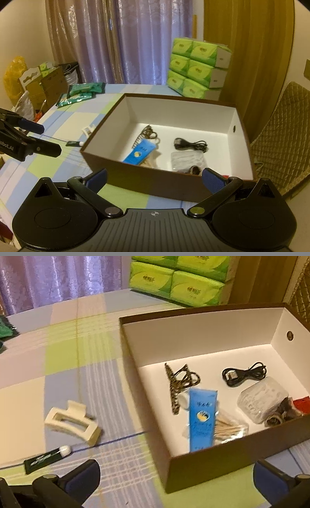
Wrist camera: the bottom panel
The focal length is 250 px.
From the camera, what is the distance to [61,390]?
432 millimetres

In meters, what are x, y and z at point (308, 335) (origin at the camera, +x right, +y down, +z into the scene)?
(0.291, -0.096, 0.404)

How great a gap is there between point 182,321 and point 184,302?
0.213m

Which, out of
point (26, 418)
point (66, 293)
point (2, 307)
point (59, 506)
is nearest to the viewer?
point (59, 506)

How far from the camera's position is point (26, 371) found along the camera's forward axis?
46.2 centimetres

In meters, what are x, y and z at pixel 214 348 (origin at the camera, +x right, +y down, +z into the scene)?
(0.119, -0.068, 0.491)

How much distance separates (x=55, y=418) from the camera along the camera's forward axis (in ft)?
1.198

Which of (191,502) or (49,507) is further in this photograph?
(191,502)

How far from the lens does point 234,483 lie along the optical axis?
320 mm

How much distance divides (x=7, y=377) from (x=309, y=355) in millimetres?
605

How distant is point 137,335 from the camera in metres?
0.412

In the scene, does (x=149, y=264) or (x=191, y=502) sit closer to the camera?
(x=191, y=502)

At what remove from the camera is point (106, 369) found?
1.533 feet

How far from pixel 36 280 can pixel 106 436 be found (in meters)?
1.341

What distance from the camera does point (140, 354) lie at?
446 mm

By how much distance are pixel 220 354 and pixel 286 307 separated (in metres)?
0.174

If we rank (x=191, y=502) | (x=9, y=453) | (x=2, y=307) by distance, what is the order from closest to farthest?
1. (x=191, y=502)
2. (x=9, y=453)
3. (x=2, y=307)

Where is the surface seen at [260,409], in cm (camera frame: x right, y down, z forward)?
(17.1, 4.3, 37.7)

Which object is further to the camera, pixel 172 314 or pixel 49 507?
pixel 172 314

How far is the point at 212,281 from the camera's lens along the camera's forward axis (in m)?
0.540

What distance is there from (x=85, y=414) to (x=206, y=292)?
390 mm

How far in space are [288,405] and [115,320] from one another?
0.421 meters

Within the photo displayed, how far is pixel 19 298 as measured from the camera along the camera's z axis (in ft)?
4.321
